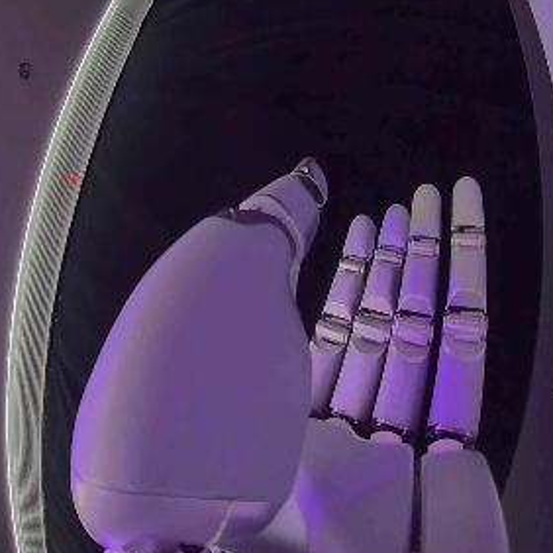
Operator: Depth of the spot at x=316, y=10 from the viewer (cm)?
Robot: 75.0
Operator: Any idea how far the spot at x=452, y=26 is from the spot at x=316, y=10 (cm)?
Robot: 45.6
Operator: Measure the spot at x=432, y=34 to the spot at x=83, y=208, straight line. In cm, please.
Robot: 143.8
Operator: Can you tell how far the spot at x=432, y=34 is from the camera (cm)?
Robot: 58.5
Operator: Which of these is closer to the viewer: the spot at x=191, y=12 or the spot at x=452, y=26?
Robot: spot at x=452, y=26
Operator: How far does the spot at x=187, y=24 lie from the point of view of this shot (cm)?
Robot: 101.1
